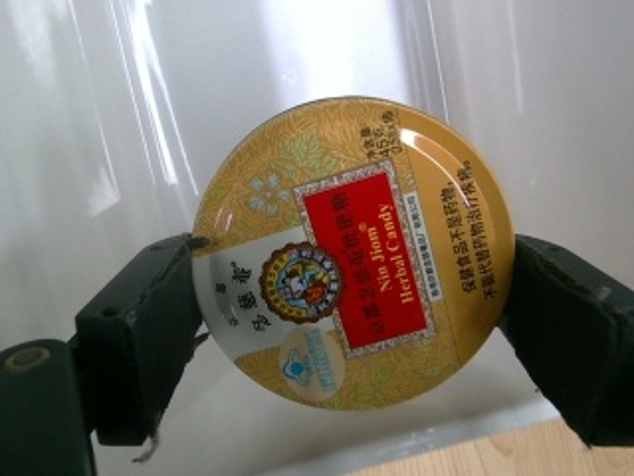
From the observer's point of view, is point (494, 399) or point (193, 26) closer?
point (193, 26)

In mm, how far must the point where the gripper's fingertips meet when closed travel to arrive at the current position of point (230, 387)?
143

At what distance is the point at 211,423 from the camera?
225 millimetres

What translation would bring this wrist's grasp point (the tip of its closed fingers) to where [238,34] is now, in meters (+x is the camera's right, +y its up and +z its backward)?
(-0.045, 0.103, -0.091)

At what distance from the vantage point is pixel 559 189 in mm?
232

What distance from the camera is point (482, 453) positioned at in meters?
0.245

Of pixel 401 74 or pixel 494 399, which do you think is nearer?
pixel 401 74

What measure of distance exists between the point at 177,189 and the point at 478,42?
0.549ft

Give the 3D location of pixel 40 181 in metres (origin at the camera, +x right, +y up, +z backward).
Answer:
(-0.130, 0.027, -0.201)

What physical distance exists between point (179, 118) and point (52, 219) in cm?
7.7

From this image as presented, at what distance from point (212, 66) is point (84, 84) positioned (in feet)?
0.196

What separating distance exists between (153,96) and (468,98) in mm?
156

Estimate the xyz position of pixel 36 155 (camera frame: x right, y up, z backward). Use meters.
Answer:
(-0.131, 0.038, -0.199)

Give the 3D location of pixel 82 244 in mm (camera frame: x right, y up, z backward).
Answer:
(-113, -3, -206)

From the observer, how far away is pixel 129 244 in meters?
0.209

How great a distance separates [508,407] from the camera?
0.244 metres

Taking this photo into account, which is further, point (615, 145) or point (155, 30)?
point (615, 145)

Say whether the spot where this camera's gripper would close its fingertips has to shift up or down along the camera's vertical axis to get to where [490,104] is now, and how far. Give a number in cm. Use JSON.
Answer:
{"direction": "up", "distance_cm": 7.5}

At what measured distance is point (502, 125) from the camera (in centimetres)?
22.4

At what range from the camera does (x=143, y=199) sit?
8.16 inches

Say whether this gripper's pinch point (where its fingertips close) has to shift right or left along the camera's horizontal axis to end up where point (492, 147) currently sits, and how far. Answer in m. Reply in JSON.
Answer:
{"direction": "right", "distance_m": 0.083}

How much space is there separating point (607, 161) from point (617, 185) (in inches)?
0.58

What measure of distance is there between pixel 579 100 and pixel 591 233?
72 millimetres

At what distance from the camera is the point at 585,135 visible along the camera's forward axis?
0.230 meters

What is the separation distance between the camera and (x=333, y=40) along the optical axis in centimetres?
20.9
